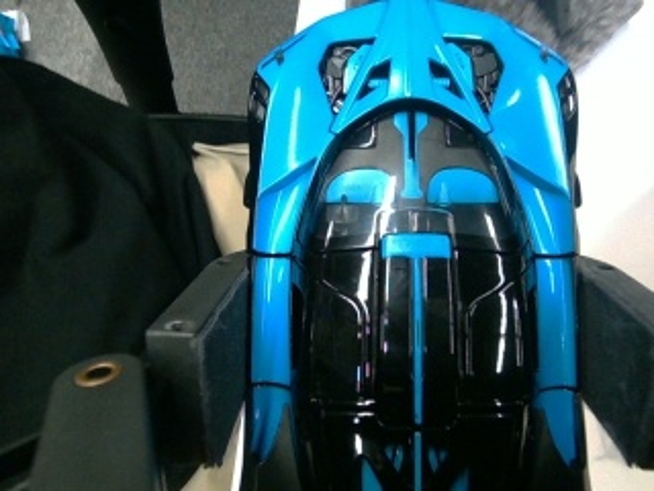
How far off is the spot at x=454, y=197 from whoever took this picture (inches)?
I'd estimate 3.2 in.

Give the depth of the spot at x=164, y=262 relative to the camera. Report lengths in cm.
About 32.0 cm from the camera.

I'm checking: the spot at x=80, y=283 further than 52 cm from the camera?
No.

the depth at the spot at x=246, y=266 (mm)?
91 mm.

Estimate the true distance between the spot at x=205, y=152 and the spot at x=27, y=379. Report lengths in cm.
The distance is about 21.5 cm.

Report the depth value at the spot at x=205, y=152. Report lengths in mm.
Roughly 398 mm.

